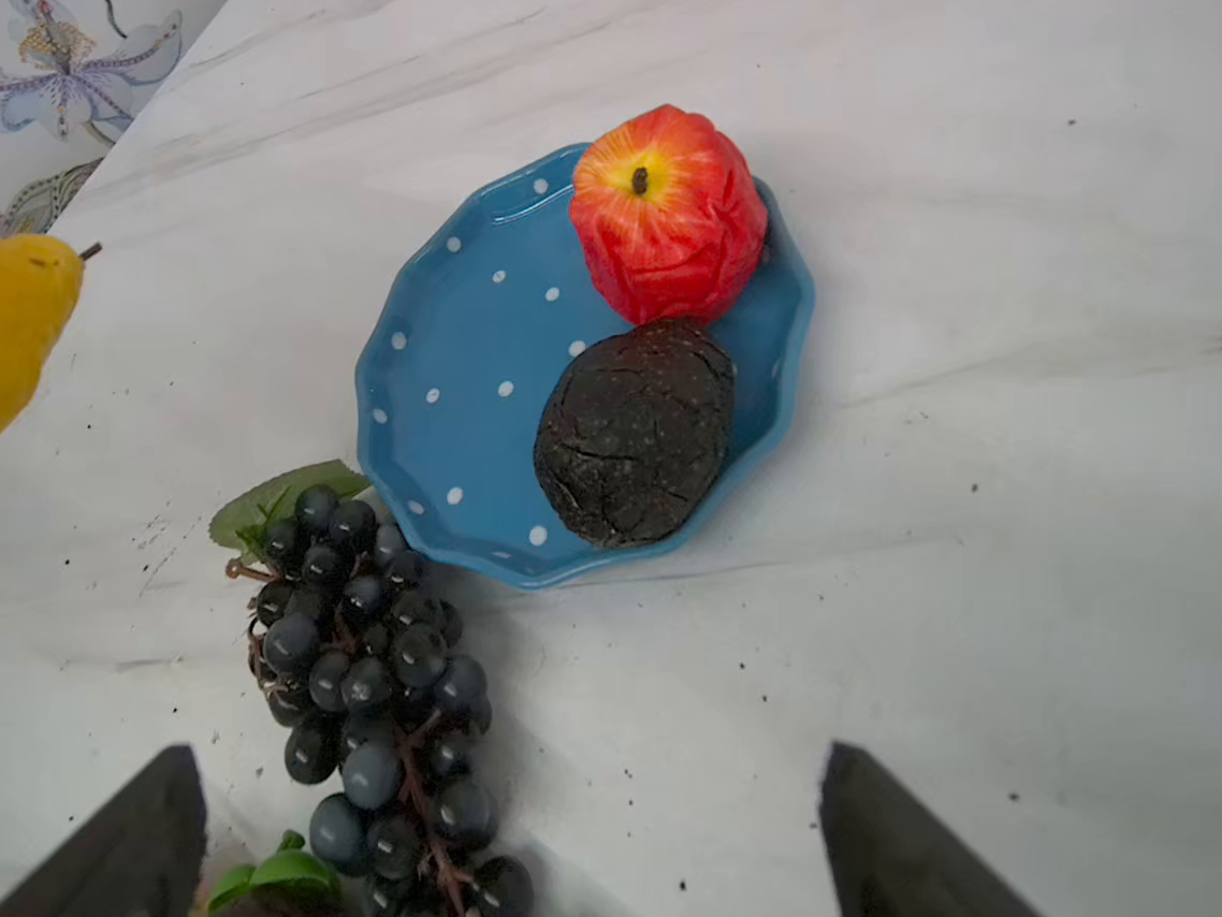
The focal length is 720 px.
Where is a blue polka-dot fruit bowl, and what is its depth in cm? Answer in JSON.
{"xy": [493, 307], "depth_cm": 34.1}
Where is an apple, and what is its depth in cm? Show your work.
Pixel: (665, 209)
Endpoints: (585, 257), (754, 185)
Apparent size = √((754 - 585)² + (257 - 185)²) = 184 px
True size ≈ 6.1 cm
Depth = focal length · true size / apparent size = 720 · 6.1 / 184 = 23.9 cm
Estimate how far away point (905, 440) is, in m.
0.244
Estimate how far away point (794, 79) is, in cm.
33.8
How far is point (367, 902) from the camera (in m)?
0.224
